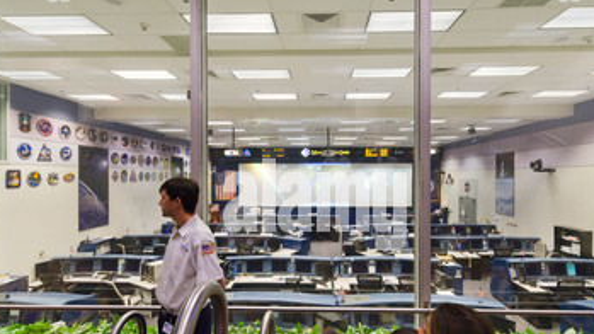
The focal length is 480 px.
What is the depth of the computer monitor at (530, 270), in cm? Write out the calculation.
Edge pixels: (518, 269), (541, 267)
Actual size ~ 33.0 cm
Size in the image = sqrt((541 - 518)**2 + (269 - 267)**2) = 23 px
Distance = focal length * actual size / size in the image = 480 * 33.0 / 23 = 688.7 cm
